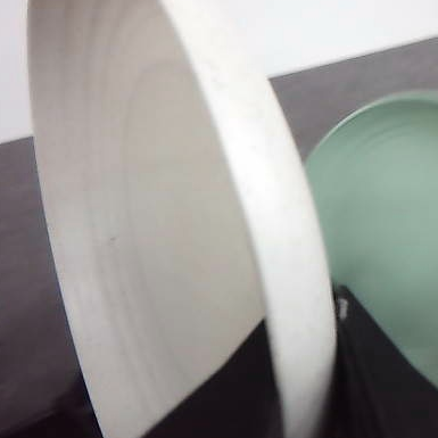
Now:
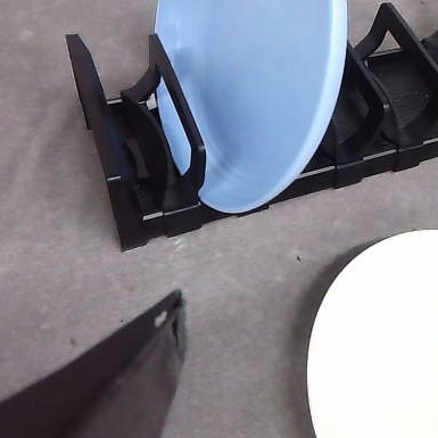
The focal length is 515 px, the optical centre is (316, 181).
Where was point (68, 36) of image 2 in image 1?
out of view
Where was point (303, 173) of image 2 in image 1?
out of view
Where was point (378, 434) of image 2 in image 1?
out of view
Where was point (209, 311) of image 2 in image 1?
out of view
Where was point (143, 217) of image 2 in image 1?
out of view
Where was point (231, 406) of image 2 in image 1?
out of view
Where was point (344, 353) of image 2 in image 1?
out of view
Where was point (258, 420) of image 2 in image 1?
out of view
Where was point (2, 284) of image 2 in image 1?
out of view
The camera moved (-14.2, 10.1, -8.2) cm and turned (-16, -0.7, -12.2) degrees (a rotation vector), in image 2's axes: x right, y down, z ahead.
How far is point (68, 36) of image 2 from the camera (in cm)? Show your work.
Same point in image 1: out of view, so can't triangulate
Depth by eye ≈ 33.6 cm
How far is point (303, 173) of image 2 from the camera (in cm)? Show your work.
Same point in image 1: out of view, so can't triangulate
Depth by eye ≈ 37.8 cm
